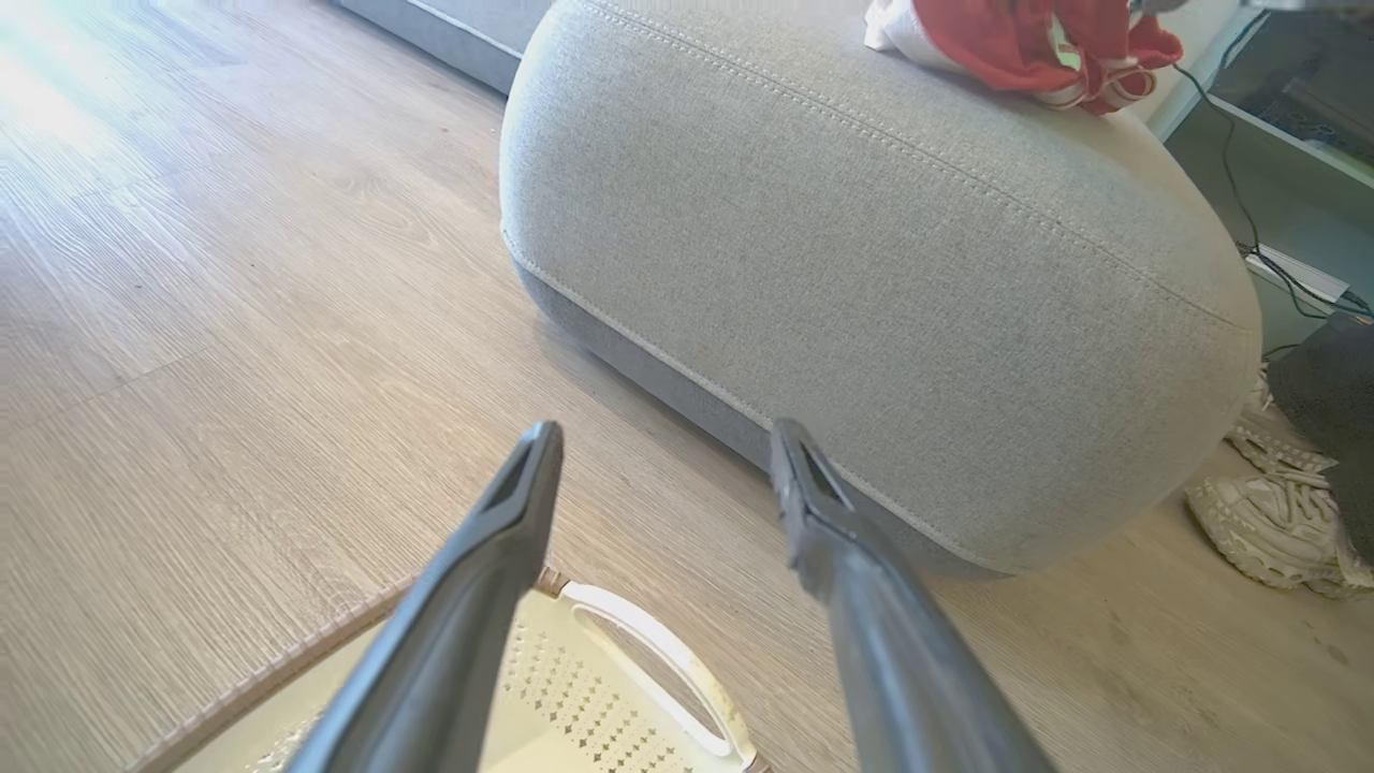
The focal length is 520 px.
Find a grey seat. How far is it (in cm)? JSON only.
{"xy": [860, 270], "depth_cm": 33.1}
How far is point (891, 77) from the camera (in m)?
0.328
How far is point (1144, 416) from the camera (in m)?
0.293
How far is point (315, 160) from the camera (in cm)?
69.9
